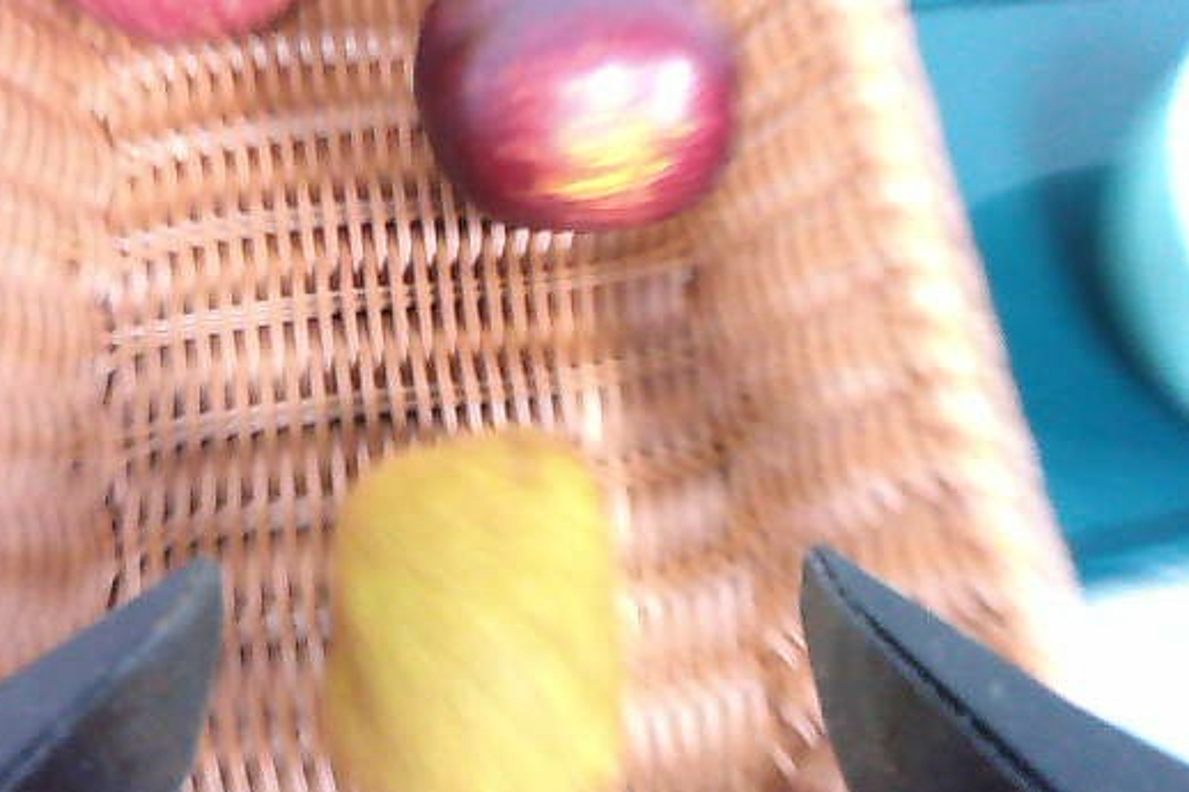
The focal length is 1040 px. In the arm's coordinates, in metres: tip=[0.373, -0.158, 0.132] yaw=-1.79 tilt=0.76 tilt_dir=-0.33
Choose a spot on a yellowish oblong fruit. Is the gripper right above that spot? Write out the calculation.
Yellowish oblong fruit: pixel (473, 639)
Where the gripper would land: (493, 630)
Offset right in the image ~ -0.003 m
Offset up in the image ~ -0.001 m
Image right, in the arm's axes = (cos(yaw), sin(yaw)) = (cos(-1.79), sin(-1.79)) = (-0.217, -0.976)
Image up, in the arm's axes = (-sin(yaw), cos(yaw)) = (0.976, -0.217)
Move = offset right * image right + offset up * image up = -0.003 * (-0.217, -0.976) + (-0.001) * (0.976, -0.217) = (0.000, 0.003) m
Target = tip + move = (0.373, -0.158) + (0.000, 0.003) = (0.373, -0.155) m
Length of the move = sqrt(0.000**2 + 0.003**2) = 0.003 m
Lined up (within 0.02 m)? 0.003 < 0.02, so yes
